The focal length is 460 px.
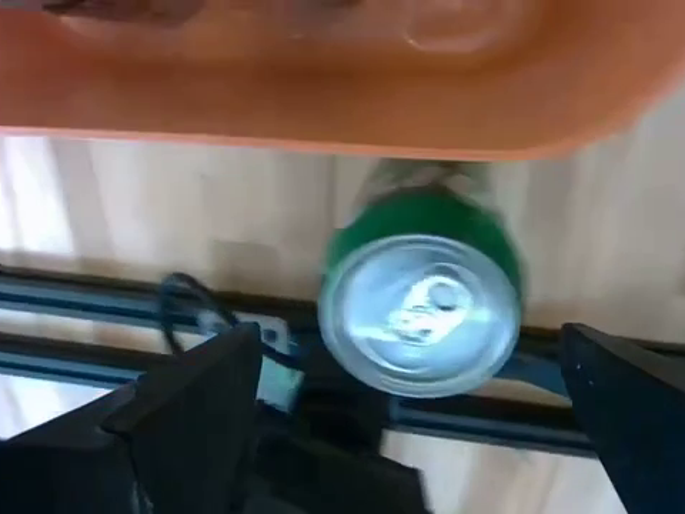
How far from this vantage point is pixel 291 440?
0.167 meters

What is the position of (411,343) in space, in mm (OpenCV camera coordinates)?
(20, 25, 134)

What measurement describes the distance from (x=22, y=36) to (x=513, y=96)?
21.9cm

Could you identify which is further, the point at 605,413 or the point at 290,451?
the point at 290,451

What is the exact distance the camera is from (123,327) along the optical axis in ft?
1.024

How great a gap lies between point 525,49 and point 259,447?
18.4cm

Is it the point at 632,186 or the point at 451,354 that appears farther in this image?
the point at 632,186

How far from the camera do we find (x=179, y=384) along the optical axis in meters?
0.074

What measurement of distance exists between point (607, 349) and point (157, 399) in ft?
0.262

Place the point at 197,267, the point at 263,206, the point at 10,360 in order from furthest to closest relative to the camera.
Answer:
the point at 10,360, the point at 197,267, the point at 263,206

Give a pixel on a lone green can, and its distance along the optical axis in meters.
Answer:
[420, 303], 0.128 meters

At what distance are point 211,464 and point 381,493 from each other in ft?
0.332

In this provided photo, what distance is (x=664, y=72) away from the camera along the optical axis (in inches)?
3.78

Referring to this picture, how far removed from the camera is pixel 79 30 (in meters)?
0.233

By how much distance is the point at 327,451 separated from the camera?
0.170 m

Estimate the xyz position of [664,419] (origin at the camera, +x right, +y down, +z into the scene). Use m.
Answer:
(0.052, 0.026, 0.070)

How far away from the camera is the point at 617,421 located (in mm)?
82

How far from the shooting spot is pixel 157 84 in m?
0.195
